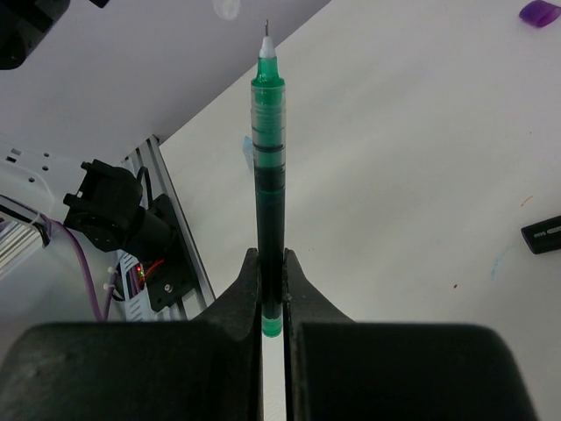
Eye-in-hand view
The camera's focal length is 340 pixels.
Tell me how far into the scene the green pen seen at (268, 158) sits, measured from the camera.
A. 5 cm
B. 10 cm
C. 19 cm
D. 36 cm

B

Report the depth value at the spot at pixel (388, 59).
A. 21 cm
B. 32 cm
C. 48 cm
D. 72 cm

C

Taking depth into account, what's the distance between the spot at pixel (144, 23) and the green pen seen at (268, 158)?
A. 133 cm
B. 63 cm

B

